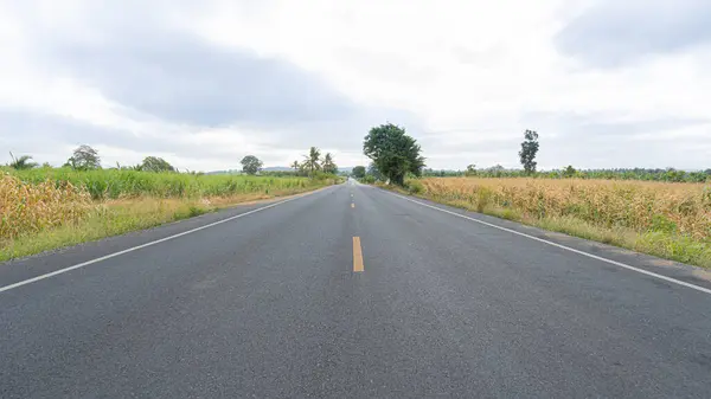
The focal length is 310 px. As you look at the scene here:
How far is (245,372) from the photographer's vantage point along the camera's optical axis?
2184mm

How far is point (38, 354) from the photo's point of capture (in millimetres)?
2416

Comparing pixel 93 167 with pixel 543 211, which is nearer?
pixel 543 211

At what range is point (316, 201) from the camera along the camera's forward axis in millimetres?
18812

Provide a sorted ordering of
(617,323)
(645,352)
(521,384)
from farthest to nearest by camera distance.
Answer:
(617,323) > (645,352) > (521,384)

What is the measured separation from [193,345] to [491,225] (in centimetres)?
895

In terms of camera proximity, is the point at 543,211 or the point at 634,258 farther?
the point at 543,211

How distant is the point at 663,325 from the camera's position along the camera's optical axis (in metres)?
2.96

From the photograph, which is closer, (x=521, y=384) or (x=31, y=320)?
(x=521, y=384)

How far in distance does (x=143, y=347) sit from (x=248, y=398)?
3.99 feet

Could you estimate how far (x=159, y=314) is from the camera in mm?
3145

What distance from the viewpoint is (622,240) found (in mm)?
6832

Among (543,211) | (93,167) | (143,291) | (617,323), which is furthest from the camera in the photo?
(93,167)

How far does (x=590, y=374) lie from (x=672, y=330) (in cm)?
140

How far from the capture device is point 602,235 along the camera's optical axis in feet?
24.3

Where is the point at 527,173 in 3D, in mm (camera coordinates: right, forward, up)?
(35617, 64312, 5385)

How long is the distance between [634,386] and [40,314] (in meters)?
5.12

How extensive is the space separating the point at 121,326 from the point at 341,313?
2.06 m

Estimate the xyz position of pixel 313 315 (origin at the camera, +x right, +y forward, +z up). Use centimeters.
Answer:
(-42, 310, -116)

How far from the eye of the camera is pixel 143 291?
3770 millimetres

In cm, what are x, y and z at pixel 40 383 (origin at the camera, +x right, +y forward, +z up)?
(-209, 207, -122)

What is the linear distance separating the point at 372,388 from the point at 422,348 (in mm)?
646

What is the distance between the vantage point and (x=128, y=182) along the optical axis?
15.6 metres
